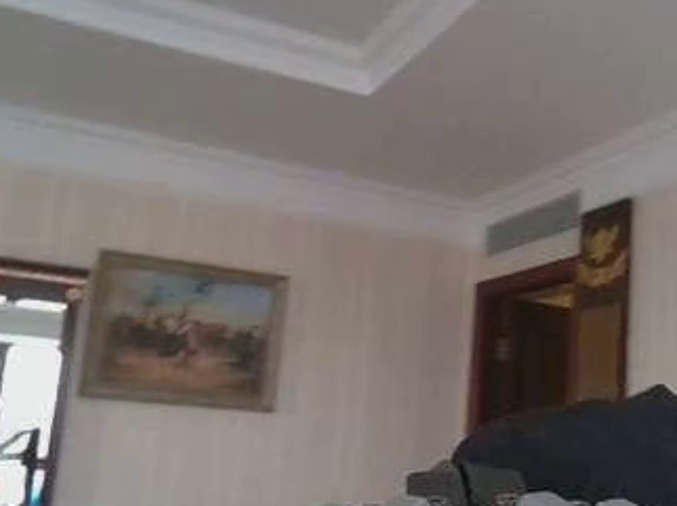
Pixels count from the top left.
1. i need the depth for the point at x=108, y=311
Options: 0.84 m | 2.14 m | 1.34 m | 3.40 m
3.40 m
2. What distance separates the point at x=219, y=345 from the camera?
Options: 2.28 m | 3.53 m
3.53 m
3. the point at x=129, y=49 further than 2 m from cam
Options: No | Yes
Yes
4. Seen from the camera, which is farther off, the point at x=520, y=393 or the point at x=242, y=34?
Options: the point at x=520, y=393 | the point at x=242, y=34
the point at x=520, y=393
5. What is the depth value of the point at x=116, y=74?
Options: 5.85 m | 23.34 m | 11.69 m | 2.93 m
2.93 m
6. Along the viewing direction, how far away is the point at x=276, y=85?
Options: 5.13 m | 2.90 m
2.90 m
